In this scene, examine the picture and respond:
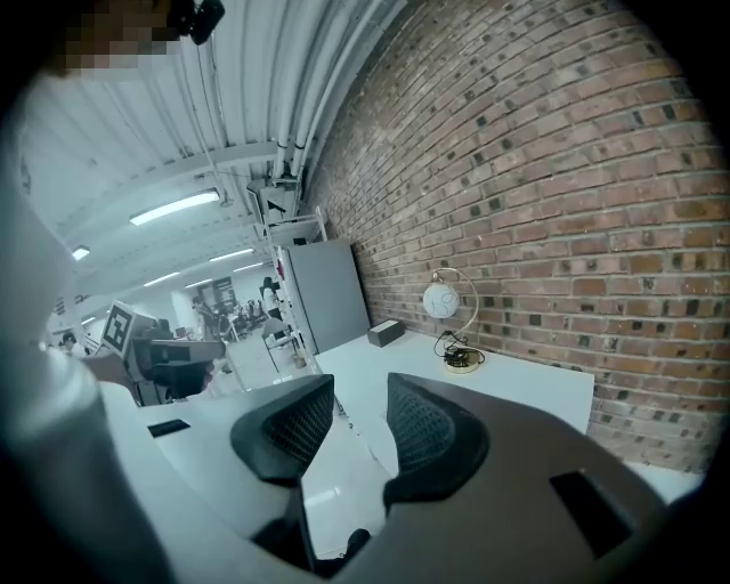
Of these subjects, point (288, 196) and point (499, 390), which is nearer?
point (499, 390)

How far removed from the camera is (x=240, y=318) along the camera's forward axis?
3616mm

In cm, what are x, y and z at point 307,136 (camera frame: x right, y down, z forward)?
(-49.5, -136.2, 119.1)

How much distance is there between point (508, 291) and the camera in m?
0.517

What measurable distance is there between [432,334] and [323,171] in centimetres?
183.8

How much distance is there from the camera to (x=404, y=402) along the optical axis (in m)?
0.082

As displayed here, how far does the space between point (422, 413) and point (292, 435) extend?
6.1cm

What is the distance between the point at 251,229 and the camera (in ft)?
11.777

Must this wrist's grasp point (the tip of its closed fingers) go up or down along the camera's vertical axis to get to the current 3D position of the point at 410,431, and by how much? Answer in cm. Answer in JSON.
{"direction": "down", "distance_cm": 1.9}

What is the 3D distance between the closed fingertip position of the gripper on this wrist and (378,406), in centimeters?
56.7

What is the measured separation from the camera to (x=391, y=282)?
114.3cm

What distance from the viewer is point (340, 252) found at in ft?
4.420

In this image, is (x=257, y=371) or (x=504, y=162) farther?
(x=257, y=371)

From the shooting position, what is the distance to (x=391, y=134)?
2.375ft

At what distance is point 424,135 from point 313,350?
4.792 feet

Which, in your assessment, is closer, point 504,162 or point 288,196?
point 504,162

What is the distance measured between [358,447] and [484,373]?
107.7cm

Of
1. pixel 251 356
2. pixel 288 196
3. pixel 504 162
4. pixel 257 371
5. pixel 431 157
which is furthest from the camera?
pixel 251 356

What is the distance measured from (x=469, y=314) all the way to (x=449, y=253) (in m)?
0.280

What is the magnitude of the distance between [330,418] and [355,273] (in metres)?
1.327

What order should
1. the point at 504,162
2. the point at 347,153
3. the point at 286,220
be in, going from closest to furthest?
the point at 504,162 → the point at 347,153 → the point at 286,220

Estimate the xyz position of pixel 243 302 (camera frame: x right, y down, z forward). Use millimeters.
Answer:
(-2891, 302, 3689)

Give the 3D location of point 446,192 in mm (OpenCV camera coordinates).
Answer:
(341, -403, 616)

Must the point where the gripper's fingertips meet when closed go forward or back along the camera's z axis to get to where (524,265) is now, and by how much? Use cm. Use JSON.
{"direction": "forward", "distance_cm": 34.0}

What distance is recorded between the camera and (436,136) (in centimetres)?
54.4

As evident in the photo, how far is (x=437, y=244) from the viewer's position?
74.5 centimetres

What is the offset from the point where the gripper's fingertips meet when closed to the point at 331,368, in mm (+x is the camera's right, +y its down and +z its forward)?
(-165, 367, 764)
